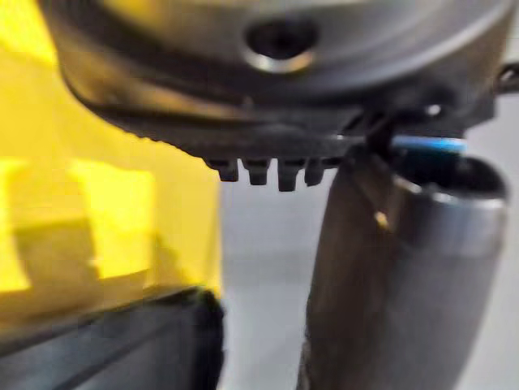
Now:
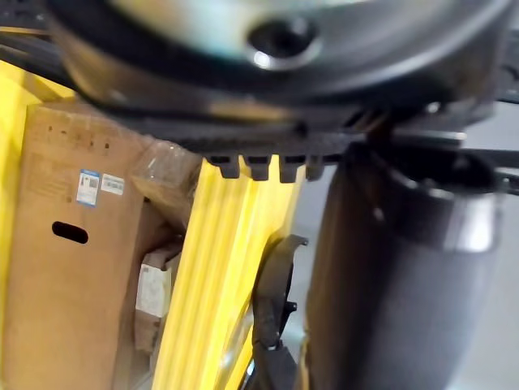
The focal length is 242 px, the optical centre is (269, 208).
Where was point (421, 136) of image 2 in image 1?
moved
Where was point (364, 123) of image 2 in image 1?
on the gripper
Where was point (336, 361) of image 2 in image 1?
on the gripper
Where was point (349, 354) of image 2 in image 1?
on the gripper
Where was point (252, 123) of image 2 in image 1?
on the gripper
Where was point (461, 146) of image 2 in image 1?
on the gripper
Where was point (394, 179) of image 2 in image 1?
on the gripper
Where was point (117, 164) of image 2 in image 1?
out of view
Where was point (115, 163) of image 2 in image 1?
out of view
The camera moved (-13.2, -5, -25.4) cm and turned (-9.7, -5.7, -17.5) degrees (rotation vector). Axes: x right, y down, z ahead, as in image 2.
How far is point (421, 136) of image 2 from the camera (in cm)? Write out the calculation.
Same point in image 1: it moved, so can't triangulate
Estimated depth ≈ 5.1 cm
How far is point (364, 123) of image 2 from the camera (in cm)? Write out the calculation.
Same point in image 1: it moves with the camera, so can't triangulate
Estimated depth ≈ 5.2 cm
